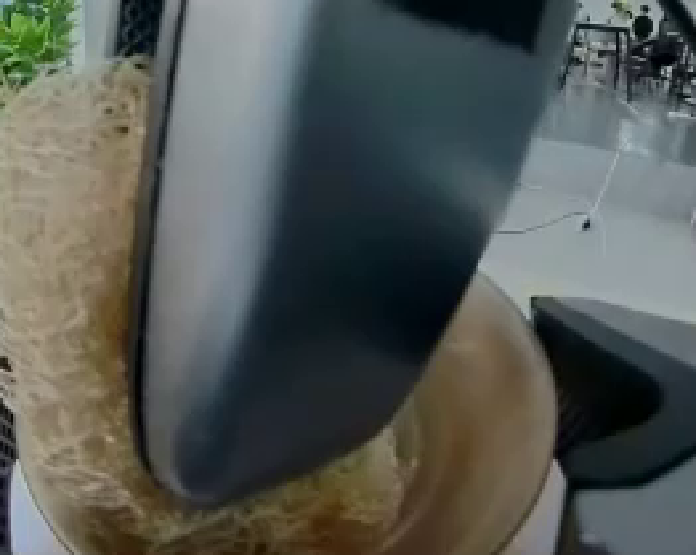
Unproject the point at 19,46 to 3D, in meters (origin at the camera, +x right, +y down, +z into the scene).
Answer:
(-0.157, -0.096, 0.130)

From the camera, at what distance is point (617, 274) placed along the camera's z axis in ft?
5.006

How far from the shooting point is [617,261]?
159.0 centimetres

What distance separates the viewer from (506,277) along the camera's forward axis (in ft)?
5.053

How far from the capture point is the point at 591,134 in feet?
7.151

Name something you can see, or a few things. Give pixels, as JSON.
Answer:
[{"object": "brown bowl", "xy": [498, 487]}, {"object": "scrubber", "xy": [57, 301]}]

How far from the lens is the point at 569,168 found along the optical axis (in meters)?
2.042

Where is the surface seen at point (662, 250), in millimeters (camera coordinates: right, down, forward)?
(1390, -13, 1630)

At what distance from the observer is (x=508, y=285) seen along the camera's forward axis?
1.501 m

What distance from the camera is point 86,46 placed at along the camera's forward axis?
5.394ft

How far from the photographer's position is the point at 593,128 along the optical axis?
2.293 m
